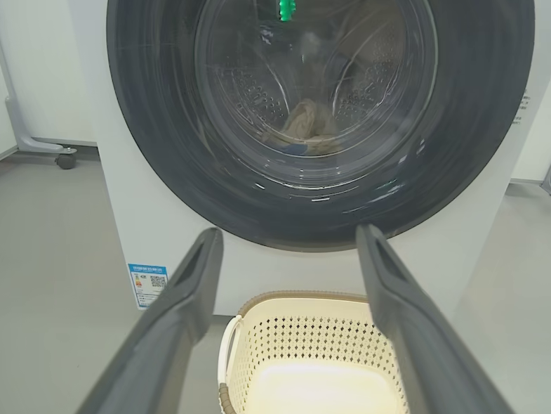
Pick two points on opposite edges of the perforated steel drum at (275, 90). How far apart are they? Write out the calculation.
Physical span ≈ 43.5 cm
Endpoints: (115, 90), (521, 90)
Apparent span = 521 - 115 = 406 px
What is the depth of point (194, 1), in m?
0.362
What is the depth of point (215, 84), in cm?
41.6
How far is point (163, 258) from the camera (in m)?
0.529
